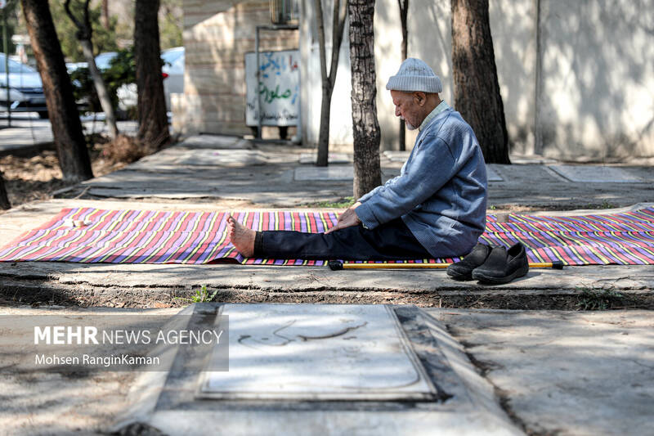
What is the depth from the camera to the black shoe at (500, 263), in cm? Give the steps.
Edge pixels: (471, 273), (528, 262)
True size across the view ≈ 31.8 cm
Size in the image = √((528 − 471)² + (273 − 262)²) = 58 px
Focal length ≈ 730 px
Depth = focal length × true size / size in the image = 730 × 31.8 / 58 = 400.2 cm
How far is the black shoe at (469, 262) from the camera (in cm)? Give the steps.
Edge pixels: (451, 278), (492, 247)
True size across the view ≈ 28.6 cm
Size in the image = √((492 − 451)² + (278 − 247)²) = 51 px
Depth = focal length × true size / size in the image = 730 × 28.6 / 51 = 409.4 cm
